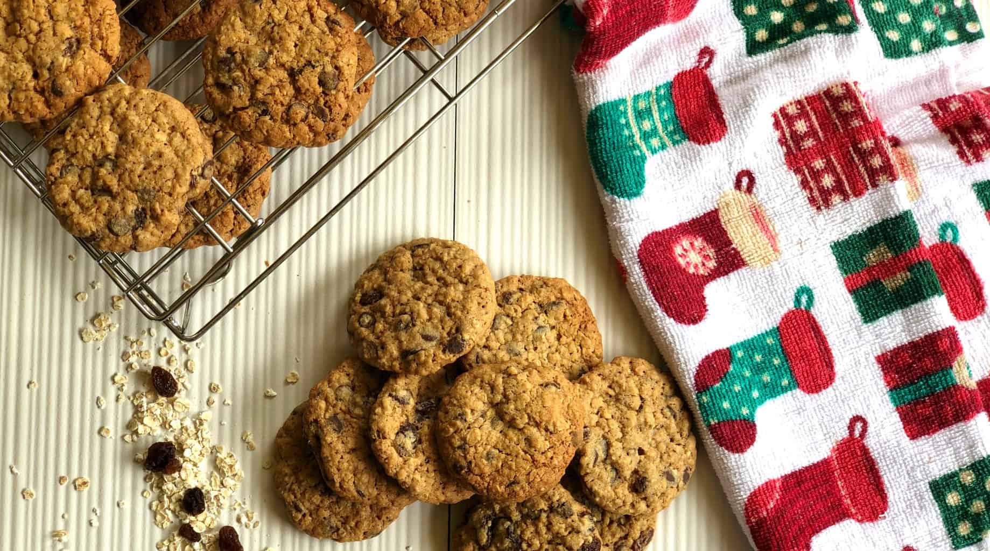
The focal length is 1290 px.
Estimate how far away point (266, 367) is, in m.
0.646
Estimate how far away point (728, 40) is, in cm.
64.9
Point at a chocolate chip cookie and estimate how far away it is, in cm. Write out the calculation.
Position in the image: (128, 169)
Edge pixels: (79, 237), (176, 100)
Size in the image = √((176 − 79)² + (237 − 100)²) = 168 px
Physical size ≈ 7.1 cm
Depth = focal length × physical size ÷ size in the image = 1290 × 7.1 ÷ 168 = 54.5 cm
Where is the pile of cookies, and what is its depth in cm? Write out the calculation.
Position in the image: (482, 414)
Edge pixels: (313, 387), (693, 449)
Size in the image = √((693 − 313)² + (449 − 387)²) = 385 px
Physical size ≈ 18.3 cm
Depth = focal length × physical size ÷ size in the image = 1290 × 18.3 ÷ 385 = 61.3 cm
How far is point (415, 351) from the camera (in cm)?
59.6
